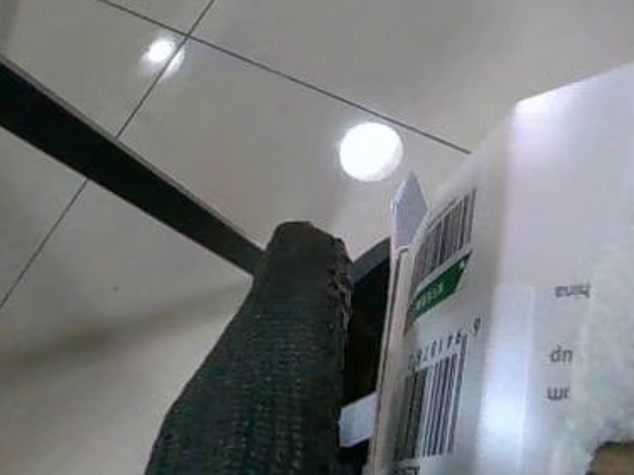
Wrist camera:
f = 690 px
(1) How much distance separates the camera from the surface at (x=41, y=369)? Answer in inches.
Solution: 26.8 in
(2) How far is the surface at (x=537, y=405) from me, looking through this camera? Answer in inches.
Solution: 2.6 in
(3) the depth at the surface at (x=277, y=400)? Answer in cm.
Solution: 6.8 cm
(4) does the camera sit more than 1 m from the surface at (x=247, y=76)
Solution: No
